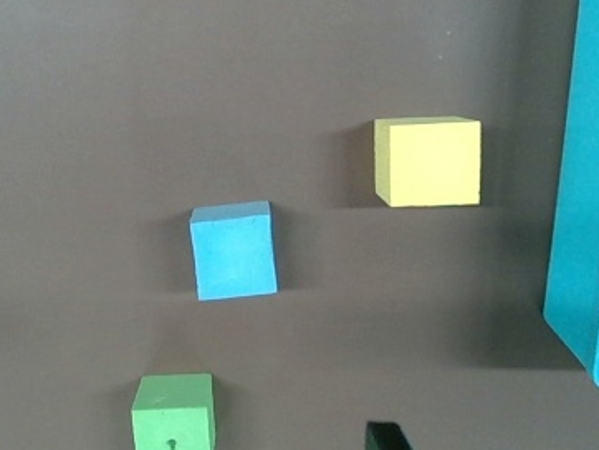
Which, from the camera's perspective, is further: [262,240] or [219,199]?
[219,199]

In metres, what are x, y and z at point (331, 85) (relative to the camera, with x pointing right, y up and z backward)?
(0.025, 0.111, -0.511)

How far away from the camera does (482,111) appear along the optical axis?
0.525m

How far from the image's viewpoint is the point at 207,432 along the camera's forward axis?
19.66 inches

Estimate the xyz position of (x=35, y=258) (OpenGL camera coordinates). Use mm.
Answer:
(-225, -29, -526)

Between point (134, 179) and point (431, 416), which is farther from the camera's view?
point (431, 416)

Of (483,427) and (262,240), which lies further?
(483,427)

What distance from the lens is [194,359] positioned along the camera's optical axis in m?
0.557

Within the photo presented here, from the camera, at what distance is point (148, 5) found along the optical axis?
486 millimetres

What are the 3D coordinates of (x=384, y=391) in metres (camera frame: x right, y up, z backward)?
(0.073, -0.145, -0.576)

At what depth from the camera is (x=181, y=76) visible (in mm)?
500

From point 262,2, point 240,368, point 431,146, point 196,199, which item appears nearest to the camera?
point 431,146

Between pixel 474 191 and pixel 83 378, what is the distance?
36.2 centimetres

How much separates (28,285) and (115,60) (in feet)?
0.677

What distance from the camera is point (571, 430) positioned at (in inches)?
23.49

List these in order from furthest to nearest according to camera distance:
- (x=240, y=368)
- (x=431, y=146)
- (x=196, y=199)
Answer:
(x=240, y=368), (x=196, y=199), (x=431, y=146)

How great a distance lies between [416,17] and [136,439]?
395mm

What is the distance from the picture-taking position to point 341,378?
0.570 m

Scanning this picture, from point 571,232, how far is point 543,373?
0.140 metres

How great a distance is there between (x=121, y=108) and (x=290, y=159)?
14.3 cm

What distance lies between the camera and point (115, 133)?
506mm

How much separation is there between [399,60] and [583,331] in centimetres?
24.2

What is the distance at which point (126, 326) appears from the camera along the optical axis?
546 mm
